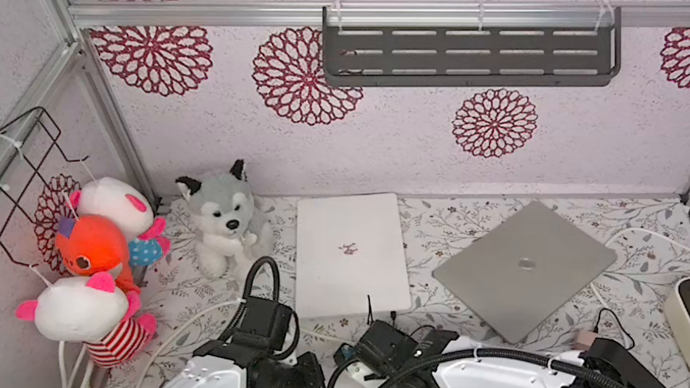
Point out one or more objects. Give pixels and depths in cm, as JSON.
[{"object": "white pink plush striped", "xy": [97, 311], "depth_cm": 82.1}, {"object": "white pink plush top", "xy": [115, 199], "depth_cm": 95.2}]
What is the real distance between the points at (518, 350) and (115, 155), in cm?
91.8
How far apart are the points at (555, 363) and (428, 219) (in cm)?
67.8
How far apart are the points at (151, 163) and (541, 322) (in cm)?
85.4
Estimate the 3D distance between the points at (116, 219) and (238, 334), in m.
0.403
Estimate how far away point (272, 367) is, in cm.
70.6
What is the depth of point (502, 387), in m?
0.602
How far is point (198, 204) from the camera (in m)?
0.965
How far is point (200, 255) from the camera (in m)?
1.081
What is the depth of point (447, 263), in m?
1.126
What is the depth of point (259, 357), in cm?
66.9
